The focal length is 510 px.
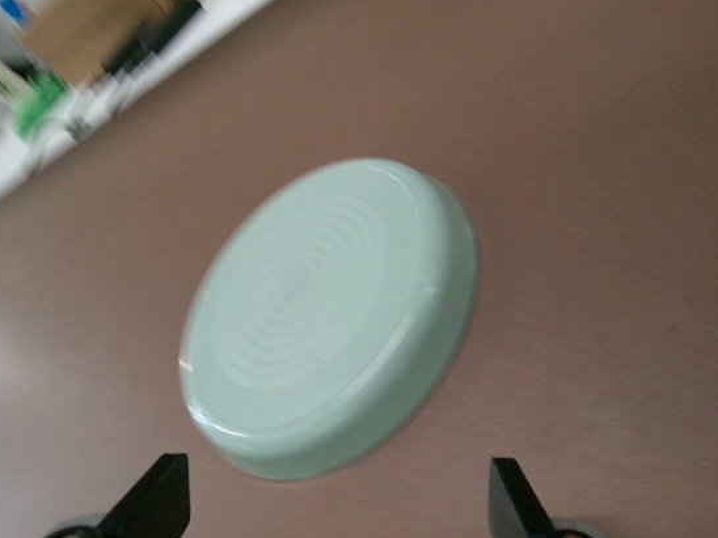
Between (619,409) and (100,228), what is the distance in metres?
0.523

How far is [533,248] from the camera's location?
21.2cm

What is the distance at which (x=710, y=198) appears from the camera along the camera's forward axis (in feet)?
0.590

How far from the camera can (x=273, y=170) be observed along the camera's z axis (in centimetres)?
38.3

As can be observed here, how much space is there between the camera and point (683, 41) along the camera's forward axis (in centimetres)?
22.4

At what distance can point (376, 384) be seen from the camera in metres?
0.201

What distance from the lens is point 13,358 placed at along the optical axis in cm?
48.9

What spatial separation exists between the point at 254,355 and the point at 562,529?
0.173 m

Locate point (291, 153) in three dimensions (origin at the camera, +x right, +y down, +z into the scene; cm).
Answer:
(-5.0, -8.6, 38.0)

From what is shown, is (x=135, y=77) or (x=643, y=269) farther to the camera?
(x=135, y=77)

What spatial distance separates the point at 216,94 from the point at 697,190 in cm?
47.5

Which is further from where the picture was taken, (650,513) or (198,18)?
(198,18)

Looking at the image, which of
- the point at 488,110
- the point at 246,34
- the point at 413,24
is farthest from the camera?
the point at 246,34

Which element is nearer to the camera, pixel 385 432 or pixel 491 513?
pixel 491 513

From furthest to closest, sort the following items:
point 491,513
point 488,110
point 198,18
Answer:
1. point 198,18
2. point 488,110
3. point 491,513

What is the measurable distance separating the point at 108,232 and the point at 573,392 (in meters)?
0.480

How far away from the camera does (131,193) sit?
0.535 meters

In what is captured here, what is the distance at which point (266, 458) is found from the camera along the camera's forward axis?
0.222 m

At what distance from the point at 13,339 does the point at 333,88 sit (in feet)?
1.333

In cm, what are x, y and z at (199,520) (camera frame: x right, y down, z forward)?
(-7.7, 12.2, 24.4)

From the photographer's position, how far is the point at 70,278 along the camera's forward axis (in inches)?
20.10

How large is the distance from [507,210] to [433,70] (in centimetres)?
14.1

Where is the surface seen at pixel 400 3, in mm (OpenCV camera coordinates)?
(33, -212, 404)
